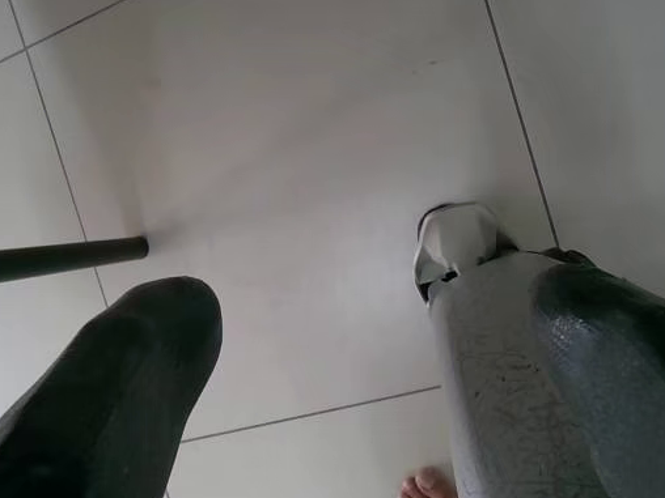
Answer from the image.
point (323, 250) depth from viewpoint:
0.616 m
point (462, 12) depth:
0.549 m
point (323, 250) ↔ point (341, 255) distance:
0.021 m
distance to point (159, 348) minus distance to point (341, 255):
-0.536 m
